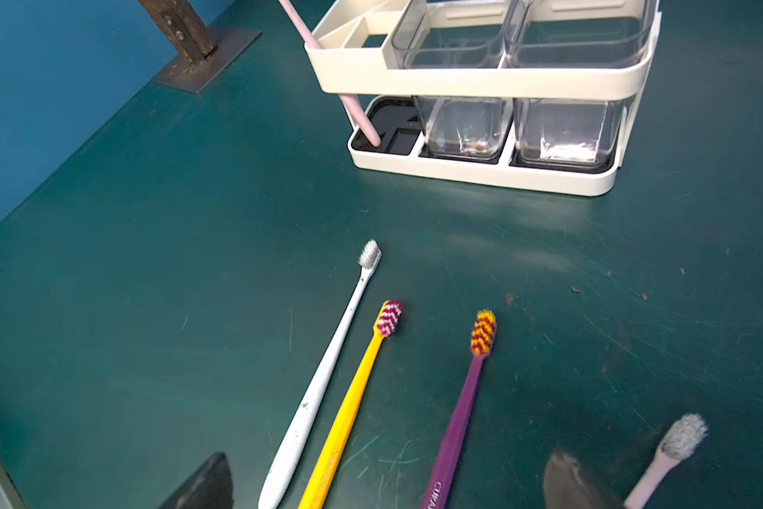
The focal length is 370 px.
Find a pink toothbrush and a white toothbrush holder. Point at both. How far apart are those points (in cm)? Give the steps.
Pink toothbrush: at (309, 38), depth ≈ 27.5 cm
White toothbrush holder: at (482, 81), depth ≈ 24.8 cm
Difference across the image ≈ 12.7 cm
Depth difference = 27.5 - 24.8 = 2.7 cm
Total distance = √(difference across the image² + depth difference²) = √(12.7² + 2.7²) = 13.0 cm
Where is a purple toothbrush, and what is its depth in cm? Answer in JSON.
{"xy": [452, 455], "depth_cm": 21.6}
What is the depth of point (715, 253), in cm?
24.0
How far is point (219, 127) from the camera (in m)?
0.49
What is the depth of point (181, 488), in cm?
7.9
